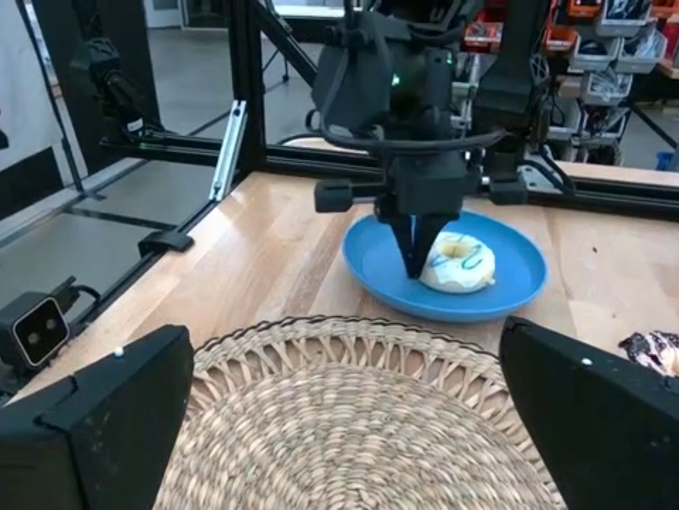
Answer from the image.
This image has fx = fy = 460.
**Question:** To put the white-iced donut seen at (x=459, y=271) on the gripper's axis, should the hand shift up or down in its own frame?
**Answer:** Down

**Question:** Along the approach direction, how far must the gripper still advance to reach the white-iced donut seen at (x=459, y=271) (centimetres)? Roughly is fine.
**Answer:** 29 cm

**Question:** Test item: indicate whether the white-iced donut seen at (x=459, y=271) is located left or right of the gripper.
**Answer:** Right

